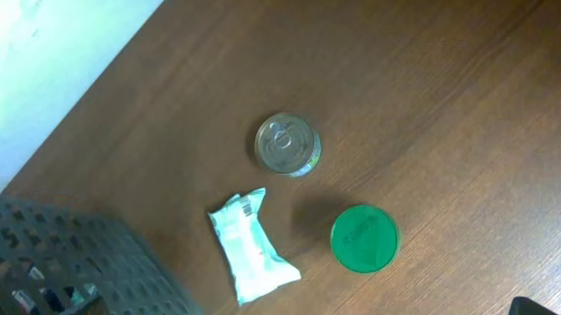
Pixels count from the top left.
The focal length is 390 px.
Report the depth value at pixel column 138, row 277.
approx. 45.0 cm
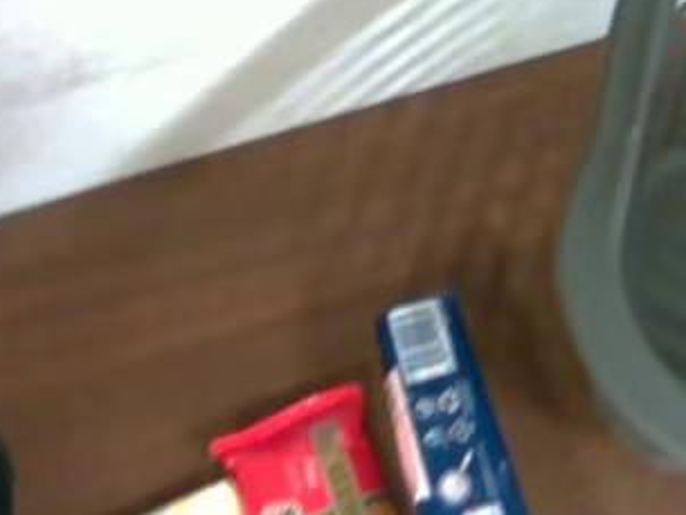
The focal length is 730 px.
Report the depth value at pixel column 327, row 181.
approx. 57.3 cm
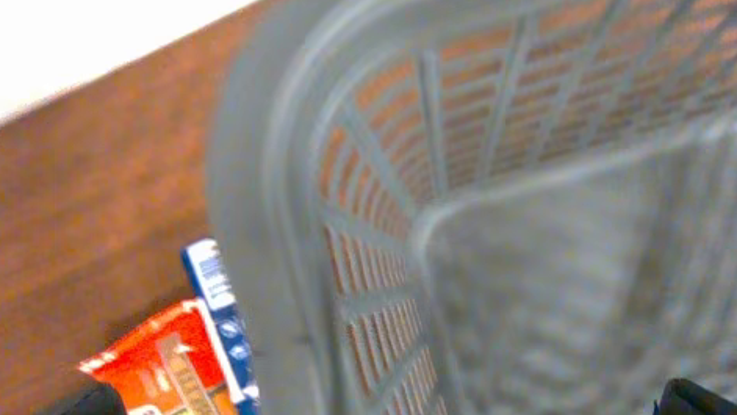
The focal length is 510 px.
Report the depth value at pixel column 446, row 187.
approx. 37.4 cm
